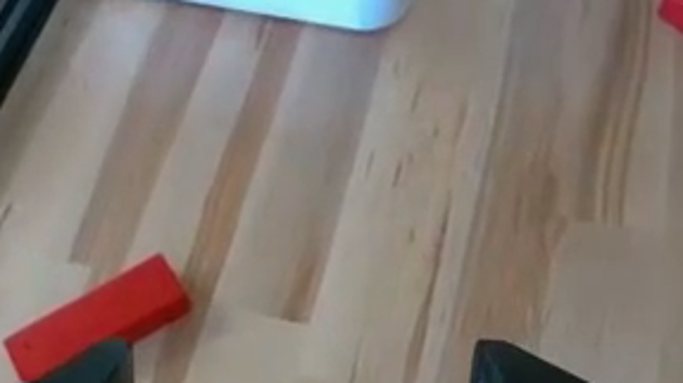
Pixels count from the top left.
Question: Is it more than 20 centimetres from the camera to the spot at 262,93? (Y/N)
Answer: Y

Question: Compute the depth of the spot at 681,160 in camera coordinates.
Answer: Close to 35.6 centimetres.

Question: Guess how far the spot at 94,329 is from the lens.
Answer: Depth: 30.0 centimetres.

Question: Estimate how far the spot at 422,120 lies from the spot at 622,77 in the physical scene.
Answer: Approximately 9.6 centimetres.

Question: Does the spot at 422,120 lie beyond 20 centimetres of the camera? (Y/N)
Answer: Y

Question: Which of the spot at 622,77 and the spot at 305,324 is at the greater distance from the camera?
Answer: That's the spot at 622,77.

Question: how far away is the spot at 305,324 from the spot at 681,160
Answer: Roughly 18.0 centimetres.

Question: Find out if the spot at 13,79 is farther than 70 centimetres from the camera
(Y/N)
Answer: N

